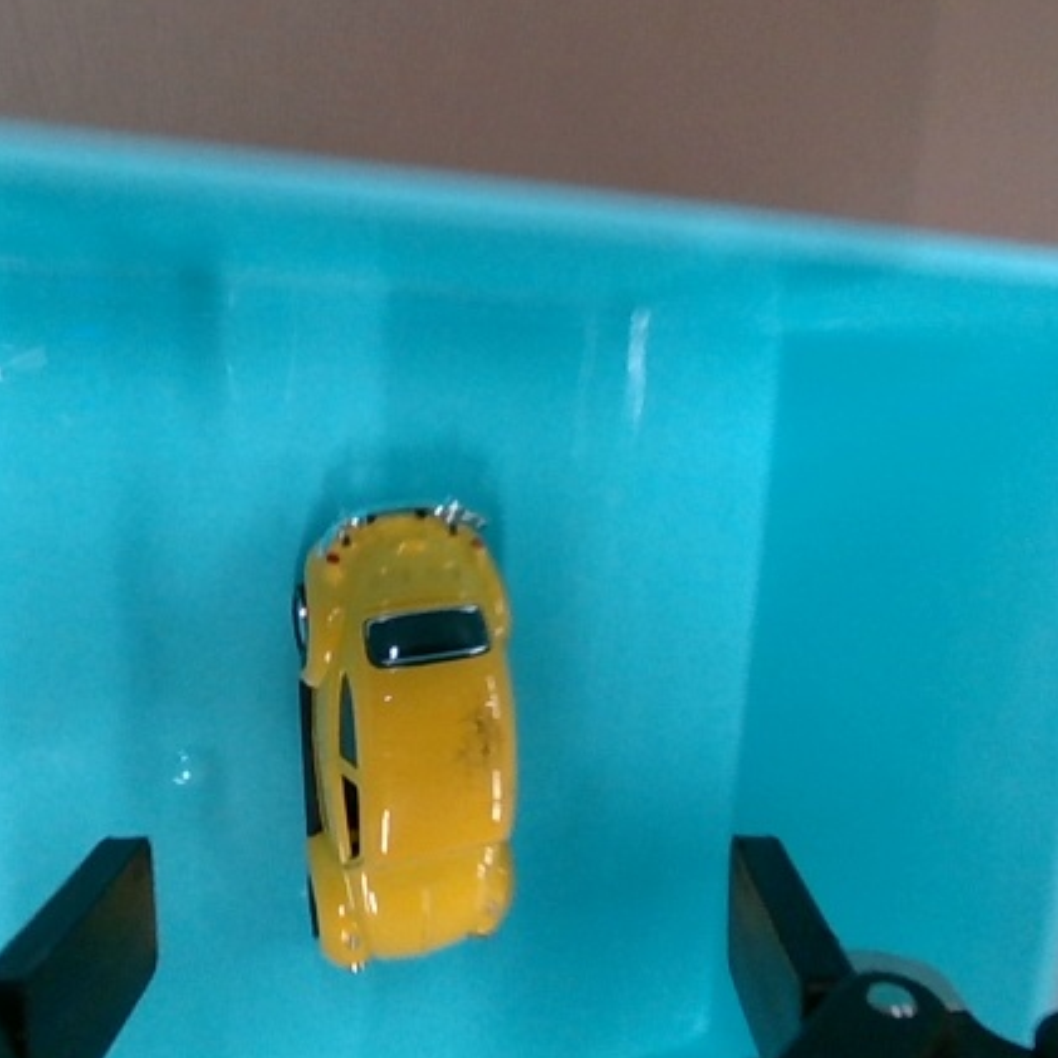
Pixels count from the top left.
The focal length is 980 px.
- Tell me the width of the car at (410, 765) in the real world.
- 0.045 m
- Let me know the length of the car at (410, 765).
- 0.093 m
